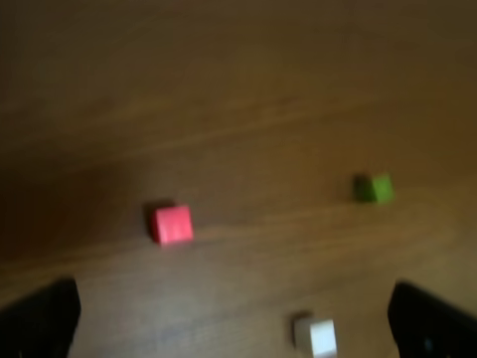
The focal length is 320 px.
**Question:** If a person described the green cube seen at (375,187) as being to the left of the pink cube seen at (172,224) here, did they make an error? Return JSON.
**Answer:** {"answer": "yes"}

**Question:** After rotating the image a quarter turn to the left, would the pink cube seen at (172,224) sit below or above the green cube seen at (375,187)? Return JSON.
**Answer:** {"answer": "below"}

